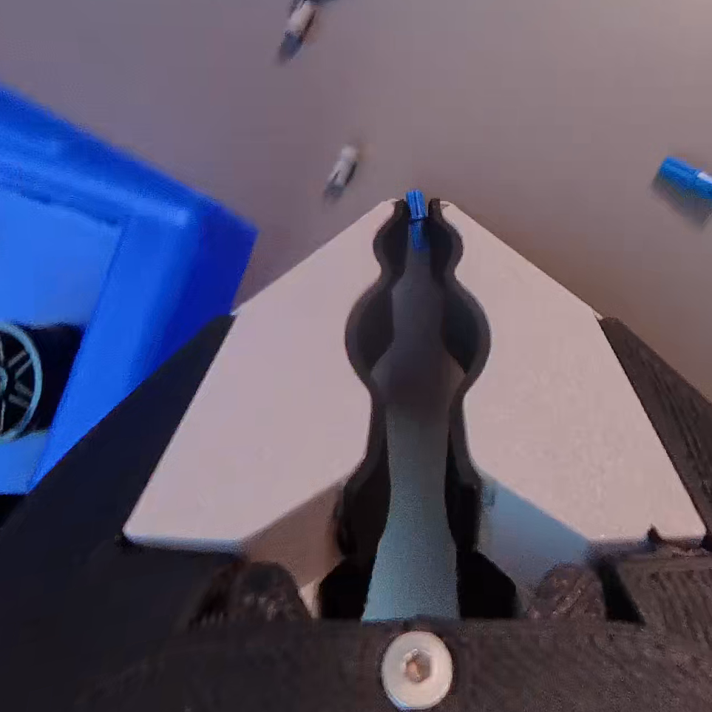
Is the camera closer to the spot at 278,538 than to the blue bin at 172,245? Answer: yes
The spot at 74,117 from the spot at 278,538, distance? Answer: 16.2 cm
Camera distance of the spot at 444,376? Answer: It's 15.2 cm away.
